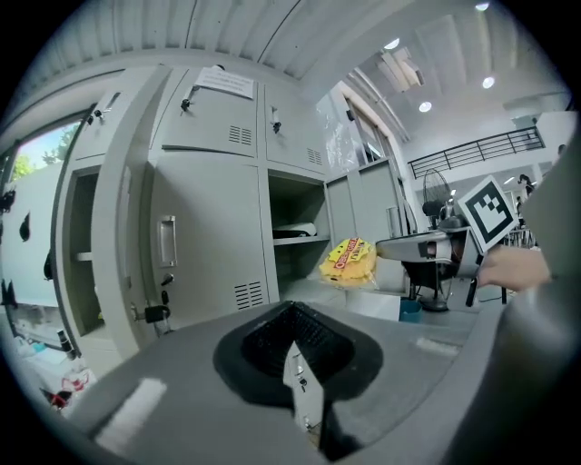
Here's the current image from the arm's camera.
camera depth of the surface at (241, 123) ... 13.4 in
can see the packet ... yes
